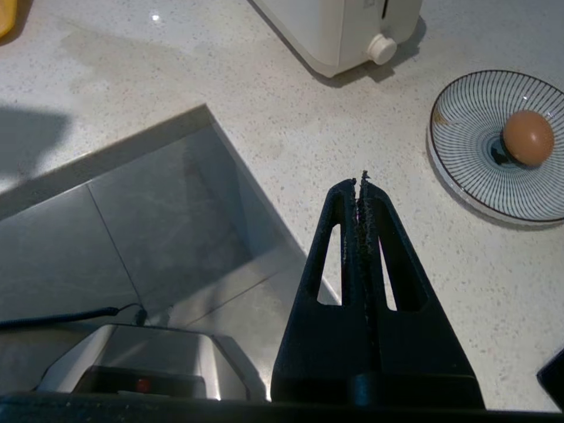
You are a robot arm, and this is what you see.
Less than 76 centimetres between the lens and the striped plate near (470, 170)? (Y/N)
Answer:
Y
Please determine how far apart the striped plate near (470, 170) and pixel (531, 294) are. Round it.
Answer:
13 centimetres
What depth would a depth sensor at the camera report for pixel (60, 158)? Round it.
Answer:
38 centimetres
